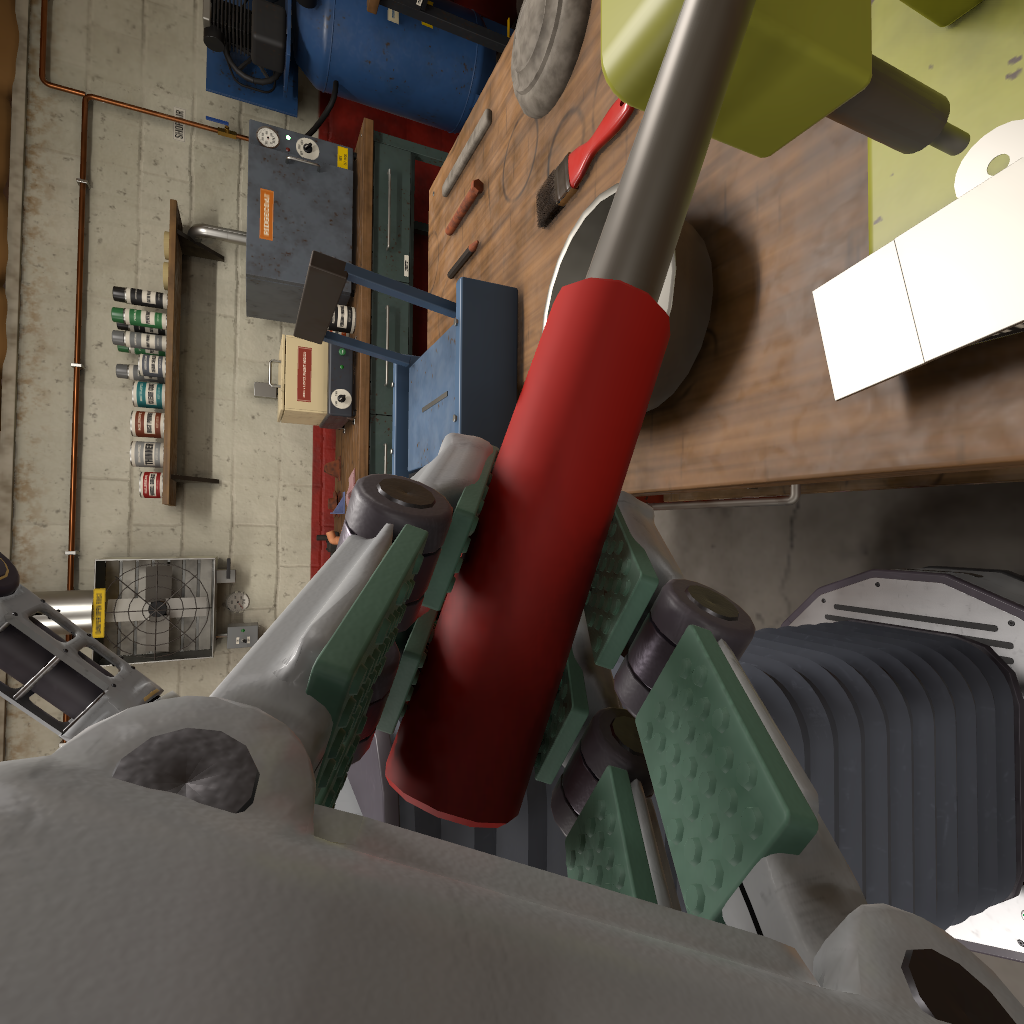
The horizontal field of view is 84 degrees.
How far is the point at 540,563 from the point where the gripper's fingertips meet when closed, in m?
0.024

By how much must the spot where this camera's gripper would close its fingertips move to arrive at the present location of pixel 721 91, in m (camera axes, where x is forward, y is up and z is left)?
(0.009, 0.120, -0.051)

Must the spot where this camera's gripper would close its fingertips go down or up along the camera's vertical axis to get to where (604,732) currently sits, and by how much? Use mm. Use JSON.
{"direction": "down", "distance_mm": 22}

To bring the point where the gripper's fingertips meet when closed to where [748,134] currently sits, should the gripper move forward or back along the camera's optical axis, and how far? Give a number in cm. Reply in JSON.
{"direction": "forward", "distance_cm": 10.5}

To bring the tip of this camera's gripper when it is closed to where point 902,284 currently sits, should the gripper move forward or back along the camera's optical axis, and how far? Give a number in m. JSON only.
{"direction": "forward", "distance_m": 0.201}

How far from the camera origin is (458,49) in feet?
8.386

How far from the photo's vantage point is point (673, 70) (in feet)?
0.440

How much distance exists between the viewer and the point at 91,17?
8.135ft

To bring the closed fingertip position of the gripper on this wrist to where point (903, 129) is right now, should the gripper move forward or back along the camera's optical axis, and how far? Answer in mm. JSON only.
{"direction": "forward", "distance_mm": 121}

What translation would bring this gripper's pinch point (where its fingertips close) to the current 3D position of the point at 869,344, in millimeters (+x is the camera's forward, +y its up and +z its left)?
(218, 120, -220)

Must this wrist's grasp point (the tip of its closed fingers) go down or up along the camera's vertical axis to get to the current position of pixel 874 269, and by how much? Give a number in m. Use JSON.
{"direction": "up", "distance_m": 0.166}

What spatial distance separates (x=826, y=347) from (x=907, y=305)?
51mm

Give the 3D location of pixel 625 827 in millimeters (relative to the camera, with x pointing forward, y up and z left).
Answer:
(84, -47, -17)

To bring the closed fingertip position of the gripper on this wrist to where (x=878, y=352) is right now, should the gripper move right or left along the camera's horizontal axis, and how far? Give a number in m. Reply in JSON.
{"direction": "right", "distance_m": 0.222}

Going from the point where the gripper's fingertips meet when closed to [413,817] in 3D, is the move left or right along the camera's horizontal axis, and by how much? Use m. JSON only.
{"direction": "left", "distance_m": 0.075}

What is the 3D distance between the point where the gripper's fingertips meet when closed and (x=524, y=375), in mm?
789

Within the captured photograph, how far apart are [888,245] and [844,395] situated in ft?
0.292

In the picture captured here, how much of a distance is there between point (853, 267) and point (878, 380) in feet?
0.253

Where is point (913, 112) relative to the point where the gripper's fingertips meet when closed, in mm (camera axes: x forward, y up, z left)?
(116, 191, -174)

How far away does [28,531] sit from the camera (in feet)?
7.695
